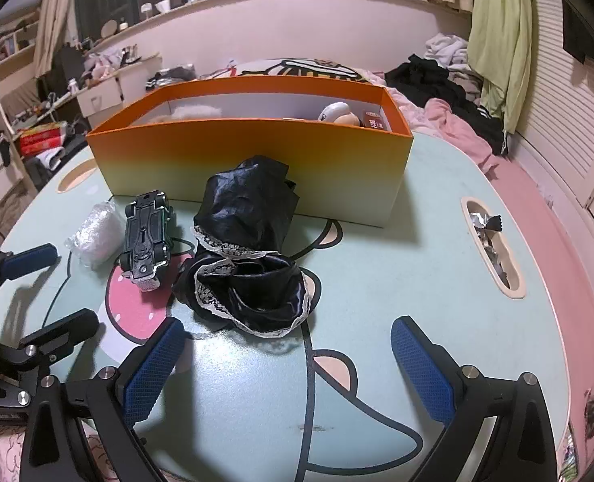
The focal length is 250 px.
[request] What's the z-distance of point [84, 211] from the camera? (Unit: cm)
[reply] 17.3 cm
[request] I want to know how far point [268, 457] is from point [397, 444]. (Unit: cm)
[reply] 5.6 cm
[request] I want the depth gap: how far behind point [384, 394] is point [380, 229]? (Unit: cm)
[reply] 6.8 cm
